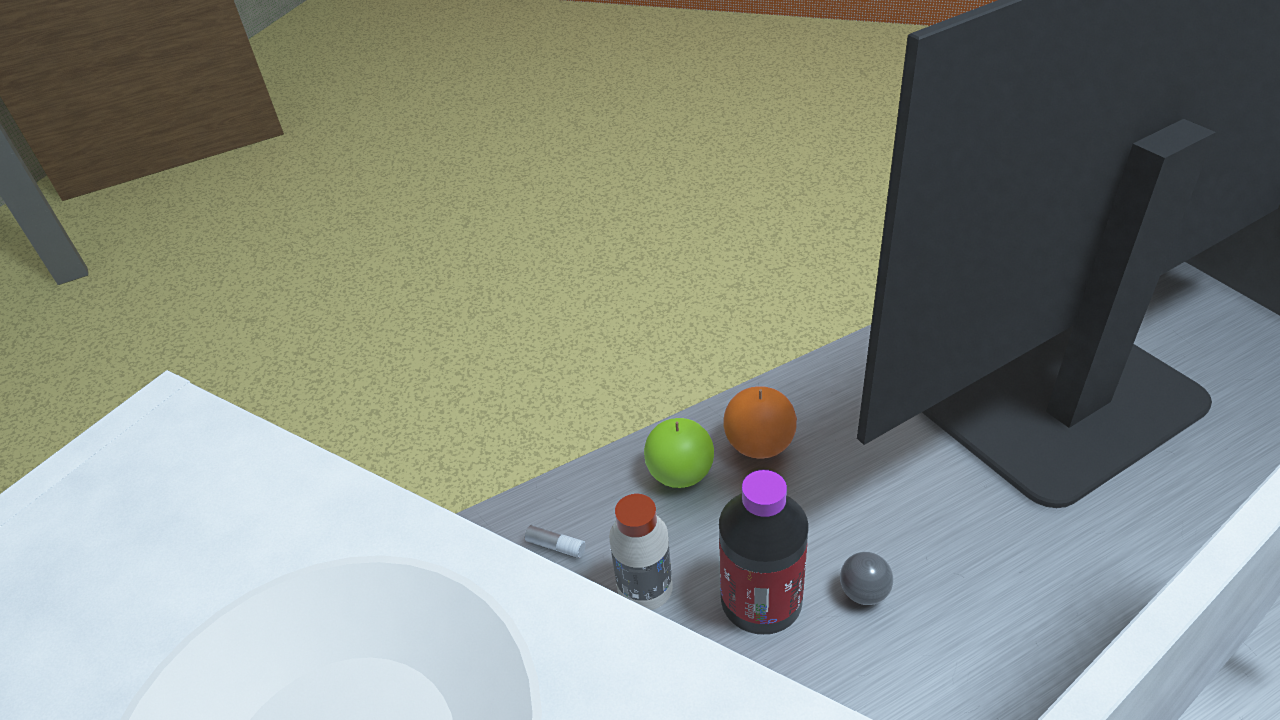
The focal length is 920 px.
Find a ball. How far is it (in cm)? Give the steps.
Position in the image: (866, 578)
Edge pixels: (840, 578), (892, 578)
Size in pixels = 892 - 840 = 52 px
Physical size ≈ 3.8 cm
Depth = focal length · physical size / size in pixels = 920 · 3.8 / 52 = 67.2 cm
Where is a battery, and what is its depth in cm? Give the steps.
Position in the image: (555, 541)
Edge pixels: (526, 532), (583, 550)
Size in pixels = √((583 - 526)² + (550 - 532)²) = 60 px
Physical size ≈ 5.1 cm
Depth = focal length · physical size / size in pixels = 920 · 5.1 / 60 = 78.2 cm
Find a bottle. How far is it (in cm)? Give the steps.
Position in the image: (762, 555)
Edge pixels: (719, 552), (806, 552)
Size in pixels = 806 - 719 = 87 px
Physical size ≈ 6.1 cm
Depth = focal length · physical size / size in pixels = 920 · 6.1 / 87 = 64.5 cm
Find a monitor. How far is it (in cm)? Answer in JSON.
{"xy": [1062, 223], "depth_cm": 65.4}
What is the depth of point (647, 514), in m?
0.66
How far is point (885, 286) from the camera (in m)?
0.58
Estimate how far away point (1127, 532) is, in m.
0.74
